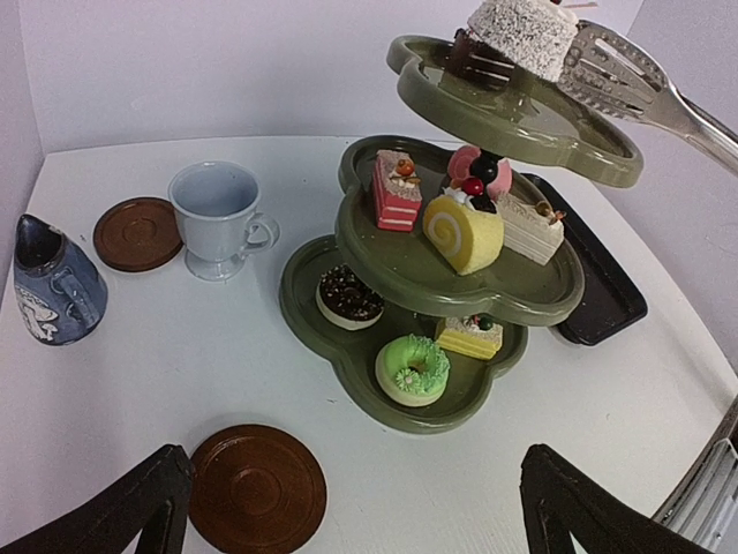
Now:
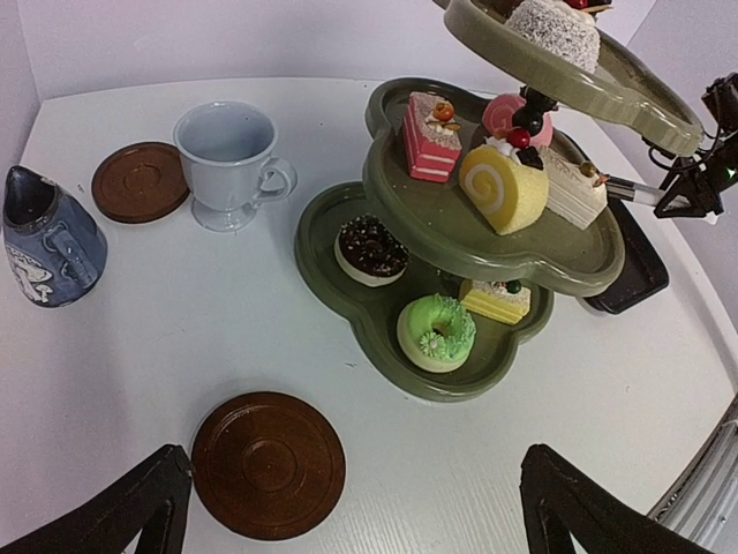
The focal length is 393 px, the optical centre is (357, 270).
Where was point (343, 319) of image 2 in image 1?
[324, 360]
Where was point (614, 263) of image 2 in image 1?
[573, 293]
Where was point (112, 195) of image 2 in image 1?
[112, 245]
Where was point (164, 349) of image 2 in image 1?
[159, 386]
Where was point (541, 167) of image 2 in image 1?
[494, 211]
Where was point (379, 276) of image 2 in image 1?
[357, 320]
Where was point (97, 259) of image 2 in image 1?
[98, 302]
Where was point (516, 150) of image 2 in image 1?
[469, 197]
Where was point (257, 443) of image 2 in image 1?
[244, 471]
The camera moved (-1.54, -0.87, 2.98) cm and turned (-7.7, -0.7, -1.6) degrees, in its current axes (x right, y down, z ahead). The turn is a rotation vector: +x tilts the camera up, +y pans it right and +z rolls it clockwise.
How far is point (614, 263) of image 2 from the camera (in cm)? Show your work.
In image 1: (573, 293)
Lens distortion: too large to triangulate
Depth ≈ 24.8 cm
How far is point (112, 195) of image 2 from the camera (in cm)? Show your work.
In image 1: (112, 245)
Lens distortion: too large to triangulate
Depth ≈ 33.2 cm
